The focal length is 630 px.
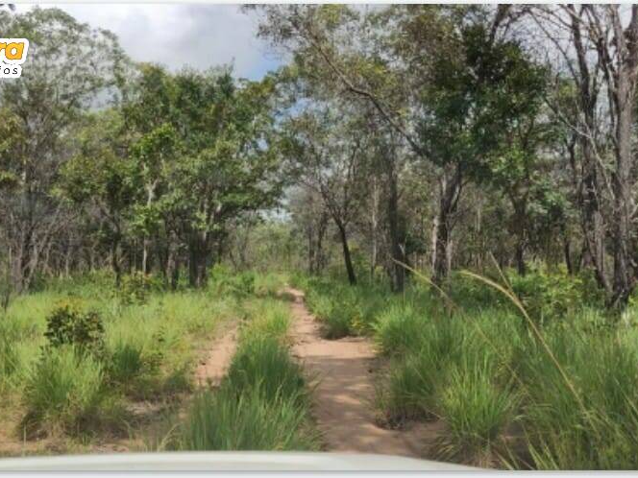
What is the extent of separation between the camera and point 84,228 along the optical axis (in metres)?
21.4

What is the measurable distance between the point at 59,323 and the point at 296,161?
16.2 metres

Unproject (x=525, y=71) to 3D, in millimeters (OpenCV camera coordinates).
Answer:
(3072, -2509, 9656)

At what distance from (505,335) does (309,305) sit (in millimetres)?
9872

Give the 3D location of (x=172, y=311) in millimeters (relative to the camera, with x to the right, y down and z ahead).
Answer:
(-2458, 1217, 10433)

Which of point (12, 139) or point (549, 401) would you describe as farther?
point (12, 139)

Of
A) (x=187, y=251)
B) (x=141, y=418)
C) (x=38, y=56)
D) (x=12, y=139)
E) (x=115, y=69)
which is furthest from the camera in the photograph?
(x=187, y=251)

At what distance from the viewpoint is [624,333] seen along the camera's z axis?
4.74 metres

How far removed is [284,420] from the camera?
3713mm

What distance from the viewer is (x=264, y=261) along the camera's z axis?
169ft

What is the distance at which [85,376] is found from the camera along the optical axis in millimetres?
4749

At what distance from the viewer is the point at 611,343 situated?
4.22 m

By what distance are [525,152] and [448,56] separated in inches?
82.1

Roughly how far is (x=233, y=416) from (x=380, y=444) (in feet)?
4.71

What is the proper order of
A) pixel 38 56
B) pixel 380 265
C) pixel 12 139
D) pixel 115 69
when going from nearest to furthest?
pixel 12 139, pixel 38 56, pixel 115 69, pixel 380 265

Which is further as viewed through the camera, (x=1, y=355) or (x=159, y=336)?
(x=159, y=336)

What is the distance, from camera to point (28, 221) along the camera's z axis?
12.6 meters

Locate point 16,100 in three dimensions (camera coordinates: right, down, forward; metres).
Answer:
(-6.06, -2.79, 12.30)

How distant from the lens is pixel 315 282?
71.1 feet

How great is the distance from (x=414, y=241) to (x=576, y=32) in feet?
46.3

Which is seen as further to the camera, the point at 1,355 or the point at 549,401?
the point at 1,355

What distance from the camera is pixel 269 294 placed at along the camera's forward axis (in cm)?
1795

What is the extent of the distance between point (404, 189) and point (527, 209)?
7.06 m
